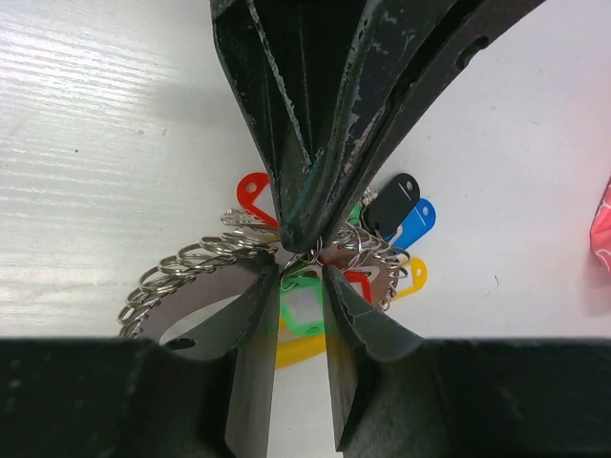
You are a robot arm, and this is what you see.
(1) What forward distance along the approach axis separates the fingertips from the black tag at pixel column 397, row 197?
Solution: Approximately 0.074 meters.
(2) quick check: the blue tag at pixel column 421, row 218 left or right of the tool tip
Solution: Right, judging by the image.
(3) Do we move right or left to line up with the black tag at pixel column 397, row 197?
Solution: Right, that's it.
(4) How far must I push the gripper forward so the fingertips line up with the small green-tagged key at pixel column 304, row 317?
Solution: About 0.011 meters, forward only.
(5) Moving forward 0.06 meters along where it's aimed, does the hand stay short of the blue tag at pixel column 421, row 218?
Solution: yes
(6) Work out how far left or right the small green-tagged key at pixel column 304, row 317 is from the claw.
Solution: Probably 0.001 meters right.
